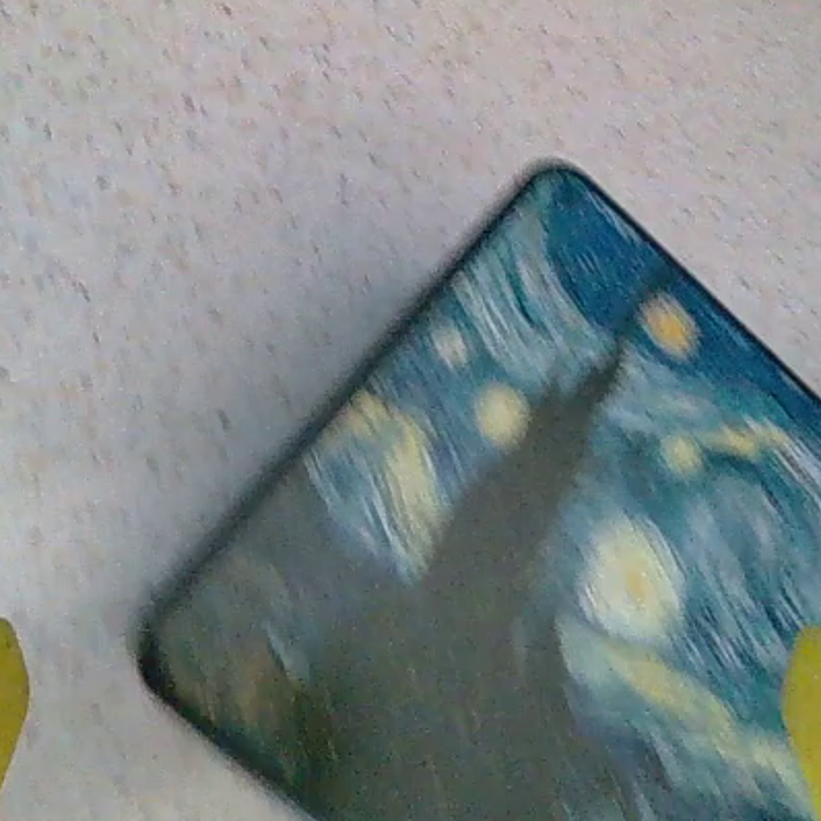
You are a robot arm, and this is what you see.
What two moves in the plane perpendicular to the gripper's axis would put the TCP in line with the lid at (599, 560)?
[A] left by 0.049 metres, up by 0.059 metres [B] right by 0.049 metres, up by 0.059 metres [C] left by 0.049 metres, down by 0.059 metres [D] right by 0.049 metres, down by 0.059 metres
D
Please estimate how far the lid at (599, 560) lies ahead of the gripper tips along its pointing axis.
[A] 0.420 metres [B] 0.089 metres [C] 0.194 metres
B
